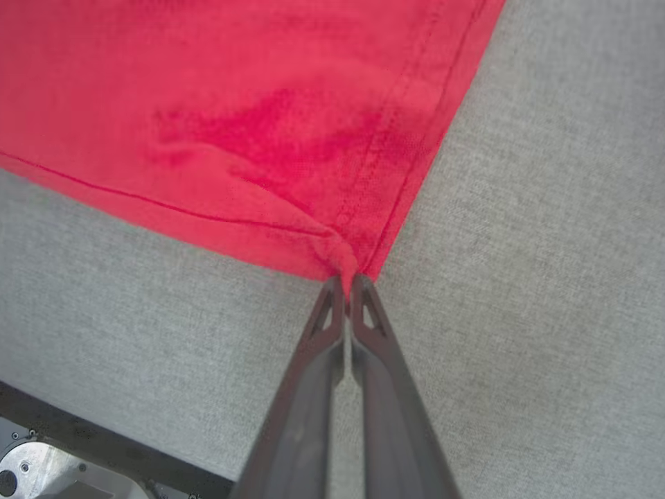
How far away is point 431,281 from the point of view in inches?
5.06

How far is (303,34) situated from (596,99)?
120 millimetres

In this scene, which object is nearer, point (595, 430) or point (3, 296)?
point (595, 430)

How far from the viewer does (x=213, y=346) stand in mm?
136

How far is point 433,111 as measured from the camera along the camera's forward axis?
130 millimetres

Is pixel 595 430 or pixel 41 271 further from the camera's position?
pixel 41 271

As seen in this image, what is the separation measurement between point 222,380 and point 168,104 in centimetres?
11.0

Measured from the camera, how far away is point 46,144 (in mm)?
142

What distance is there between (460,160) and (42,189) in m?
0.17

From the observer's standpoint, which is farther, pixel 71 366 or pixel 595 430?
pixel 71 366

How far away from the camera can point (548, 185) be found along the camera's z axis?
0.13m

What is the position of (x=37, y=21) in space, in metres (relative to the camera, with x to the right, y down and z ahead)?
(-0.119, -0.092, 0.144)

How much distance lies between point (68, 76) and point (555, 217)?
0.656 feet

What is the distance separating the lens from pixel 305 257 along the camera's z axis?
0.13m

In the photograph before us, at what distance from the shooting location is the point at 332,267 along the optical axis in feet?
0.42

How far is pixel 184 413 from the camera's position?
0.14m

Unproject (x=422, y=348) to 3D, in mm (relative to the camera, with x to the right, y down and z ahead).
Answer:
(35, 39, 128)

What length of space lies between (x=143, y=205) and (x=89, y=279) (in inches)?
1.51

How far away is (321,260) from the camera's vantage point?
0.427ft

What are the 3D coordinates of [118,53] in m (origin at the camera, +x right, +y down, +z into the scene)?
(-0.083, -0.076, 0.140)

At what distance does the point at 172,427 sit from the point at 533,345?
151mm
